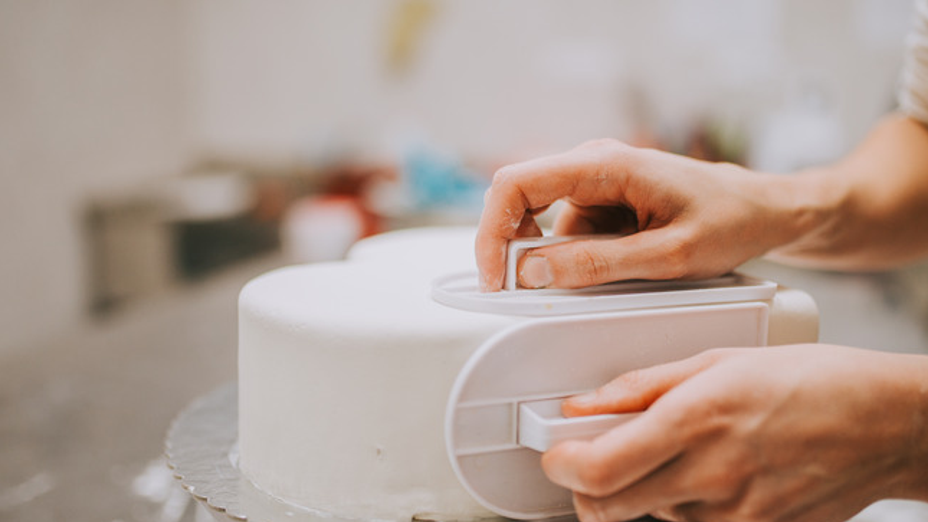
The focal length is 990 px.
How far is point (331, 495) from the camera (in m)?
0.431
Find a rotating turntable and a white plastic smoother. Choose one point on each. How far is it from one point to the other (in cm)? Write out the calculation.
Rotating turntable: at (507, 449), depth ≈ 41.1 cm
White plastic smoother: at (584, 363), depth ≈ 41.0 cm
Difference in the image plane ≈ 4.8 cm
Depth difference = 41.1 - 41.0 = 0.1 cm
Straight-line distance = √(difference in the image plane² + depth difference²) = √(4.8² + 0.1²) = 4.8 cm
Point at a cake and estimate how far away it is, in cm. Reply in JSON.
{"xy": [403, 374], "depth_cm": 41.5}
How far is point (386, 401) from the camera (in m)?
0.418
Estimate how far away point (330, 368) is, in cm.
42.2
